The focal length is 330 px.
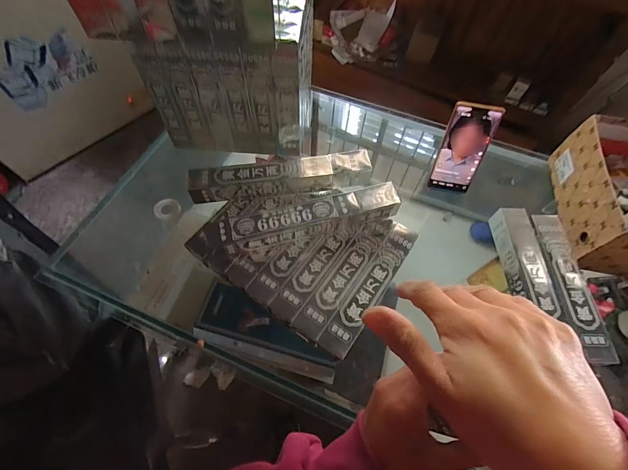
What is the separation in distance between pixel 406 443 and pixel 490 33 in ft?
5.114

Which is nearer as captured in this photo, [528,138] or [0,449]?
[0,449]

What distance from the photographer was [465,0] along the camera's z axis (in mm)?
1260

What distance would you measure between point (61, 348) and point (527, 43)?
1771 millimetres

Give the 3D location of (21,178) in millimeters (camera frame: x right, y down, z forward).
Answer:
(-1308, -251, 1452)

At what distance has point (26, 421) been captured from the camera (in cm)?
62.2

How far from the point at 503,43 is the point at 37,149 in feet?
6.653

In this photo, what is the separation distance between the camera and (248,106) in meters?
0.538

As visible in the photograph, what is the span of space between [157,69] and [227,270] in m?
0.319

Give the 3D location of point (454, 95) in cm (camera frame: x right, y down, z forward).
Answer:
(61.1, -60.8, 141.2)

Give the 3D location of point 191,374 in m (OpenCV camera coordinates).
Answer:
(-0.434, 0.496, 1.155)

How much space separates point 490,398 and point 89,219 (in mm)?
627

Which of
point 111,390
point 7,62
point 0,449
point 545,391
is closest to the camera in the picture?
point 545,391

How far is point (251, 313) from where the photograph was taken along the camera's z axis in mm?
592

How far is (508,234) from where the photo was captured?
52.6cm

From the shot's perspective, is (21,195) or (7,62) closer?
(7,62)

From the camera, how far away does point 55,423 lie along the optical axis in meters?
0.666

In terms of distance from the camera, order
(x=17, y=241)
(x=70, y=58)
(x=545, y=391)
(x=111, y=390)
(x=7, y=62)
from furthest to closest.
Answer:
(x=70, y=58) > (x=7, y=62) > (x=111, y=390) > (x=17, y=241) > (x=545, y=391)

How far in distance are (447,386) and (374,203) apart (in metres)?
0.349

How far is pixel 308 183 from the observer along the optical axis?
1.760 ft

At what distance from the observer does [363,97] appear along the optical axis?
5.102 ft

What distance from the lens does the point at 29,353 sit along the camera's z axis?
580 mm

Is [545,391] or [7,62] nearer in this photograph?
[545,391]
